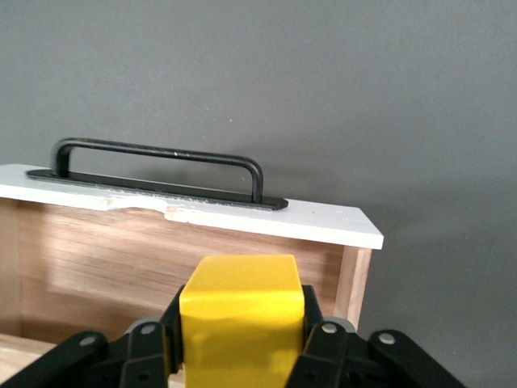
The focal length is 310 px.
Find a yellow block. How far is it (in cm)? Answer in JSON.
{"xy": [241, 302], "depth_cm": 11.8}
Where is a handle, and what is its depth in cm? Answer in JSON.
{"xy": [61, 149], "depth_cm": 23.5}
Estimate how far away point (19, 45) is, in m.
0.371
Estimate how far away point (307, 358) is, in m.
0.091
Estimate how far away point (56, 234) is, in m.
0.280
